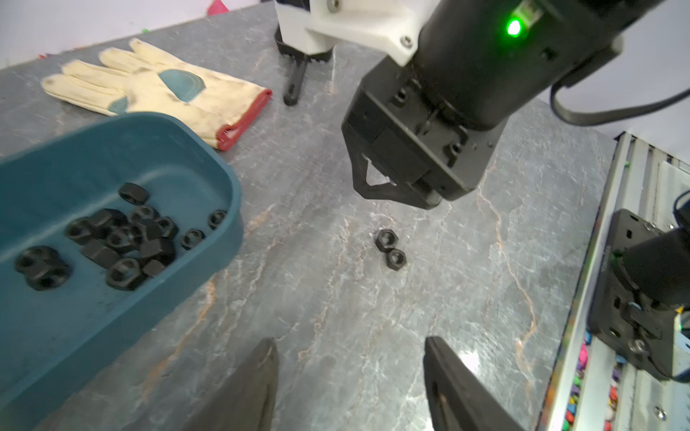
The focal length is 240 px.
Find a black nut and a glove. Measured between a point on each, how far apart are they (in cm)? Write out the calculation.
Black nut: pixel (133, 192), depth ≈ 23.4 cm
Glove: pixel (145, 79), depth ≈ 31.2 cm
Offset in the image plane ≈ 15.2 cm
Depth offset = 31.2 − 23.4 = 7.8 cm
Straight-line distance = √(offset in the image plane² + depth offset²) = √(15.2² + 7.8²) = 17.1 cm
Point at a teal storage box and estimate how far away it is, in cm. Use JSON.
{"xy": [68, 328], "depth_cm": 18.8}
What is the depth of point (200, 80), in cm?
34.6
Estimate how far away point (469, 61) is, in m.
0.081
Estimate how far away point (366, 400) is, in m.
0.191
